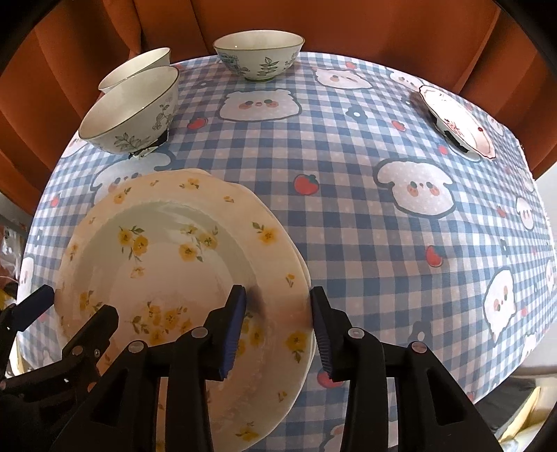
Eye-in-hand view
The distance from the camera to the round table at (366,216) is 179 millimetres.
The distance from the camera to the point at (351,158) is 202 millimetres.
The distance from the camera to the point at (249,226) is 124 millimetres.
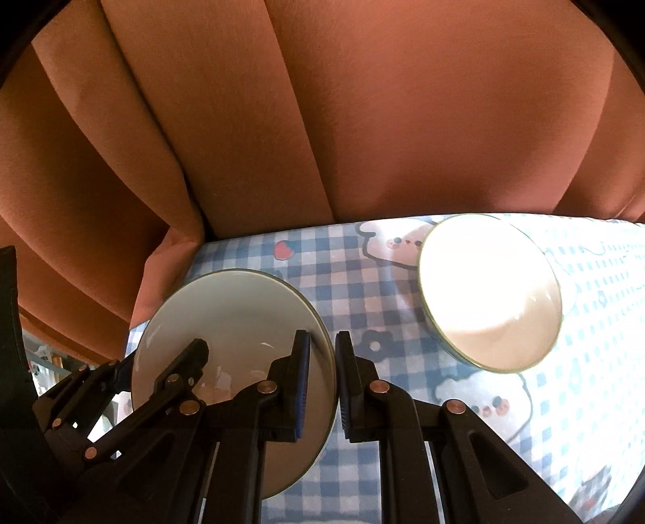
The distance from the camera to the rust-brown curtain at (323,121) is 175 millimetres.
The distance from the camera to the point at (387,67) is 130 millimetres.
The distance from the camera to the point at (407,205) is 270 millimetres.
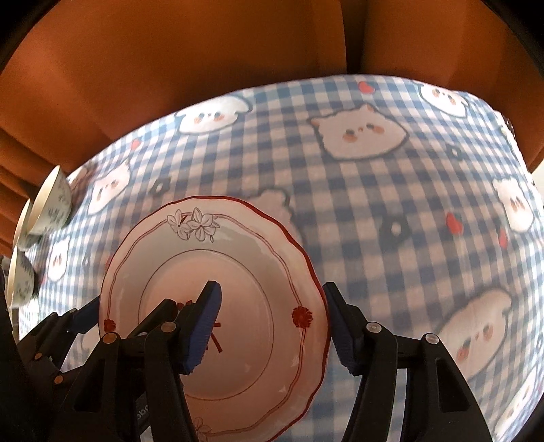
The distance from the camera to the point at (285,78) is 222 millimetres.
The distance from the camera to the point at (292,318) is 102 millimetres.
The distance from the camera to the point at (275,362) is 101 millimetres.
